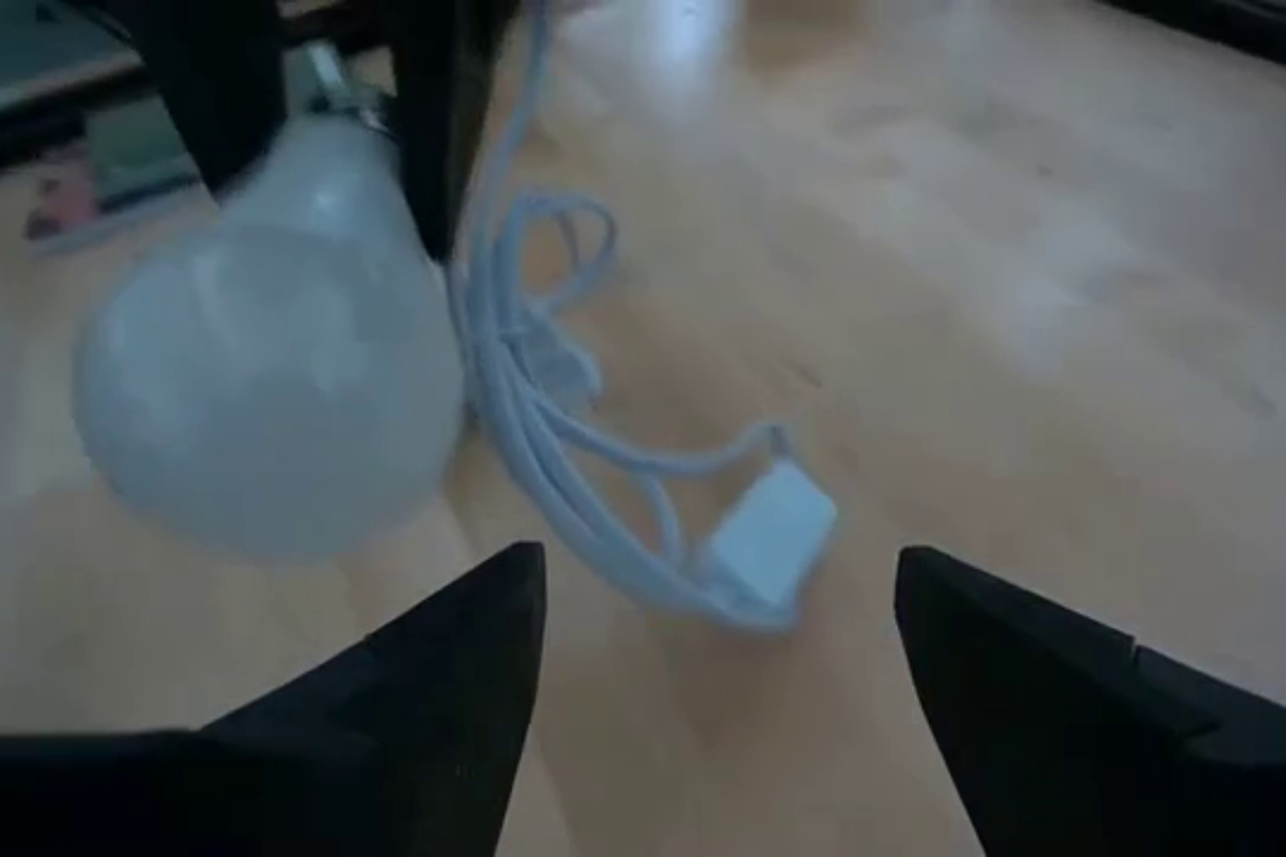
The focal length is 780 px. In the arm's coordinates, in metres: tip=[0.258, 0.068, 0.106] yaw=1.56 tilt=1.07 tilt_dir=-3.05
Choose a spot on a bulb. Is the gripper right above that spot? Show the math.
Bulb: pixel (272, 393)
Going straight down, the gripper lands at: (777, 804)
Offset right in the picture ≈ -0.062 m
Offset up in the picture ≈ 0.020 m
Picture right, in the arm's axes = (cos(yaw), sin(yaw)) = (cos(1.56), sin(1.56)) = (0.011, 1.000)
Picture up, in the arm's axes = (-sin(yaw), cos(yaw)) = (-1.000, 0.011)
Move = offset right * picture right + offset up * picture up = -0.062 * (0.011, 1.000) + 0.020 * (-1.000, 0.011) = (-0.021, -0.062) m
Target = tip + move = (0.258, 0.068) + (-0.021, -0.062) = (0.237, 0.006) m
Distance to move = sqrt((-0.021)^2 + (-0.062)^2) = 0.065 m
Lined up (within 0.02 m)? 0.065 >= 0.02, so no
